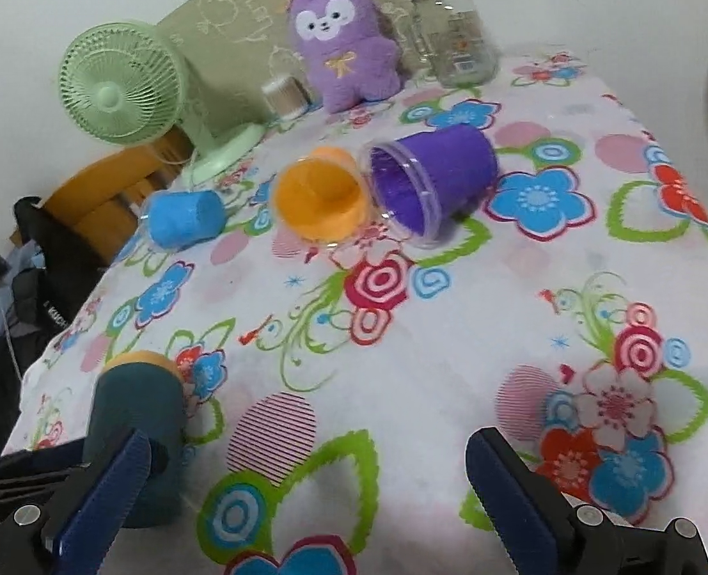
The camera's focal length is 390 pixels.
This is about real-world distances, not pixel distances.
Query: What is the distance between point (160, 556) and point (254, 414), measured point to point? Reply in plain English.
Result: Looks like 0.110 m.
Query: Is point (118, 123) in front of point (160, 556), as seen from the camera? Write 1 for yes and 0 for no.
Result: 0
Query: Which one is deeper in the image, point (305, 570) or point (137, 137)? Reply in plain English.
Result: Point (137, 137) is the more distant one.
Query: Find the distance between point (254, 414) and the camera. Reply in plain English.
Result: Roughly 0.225 m from the viewpoint.
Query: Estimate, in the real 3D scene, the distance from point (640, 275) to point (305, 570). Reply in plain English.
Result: They're about 0.232 m apart.
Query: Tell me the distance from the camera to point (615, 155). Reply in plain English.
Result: Its depth is about 0.251 m.
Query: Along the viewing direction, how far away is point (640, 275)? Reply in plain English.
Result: Depth: 0.179 m.
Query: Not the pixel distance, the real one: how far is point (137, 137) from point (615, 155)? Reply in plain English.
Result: About 0.608 m apart.
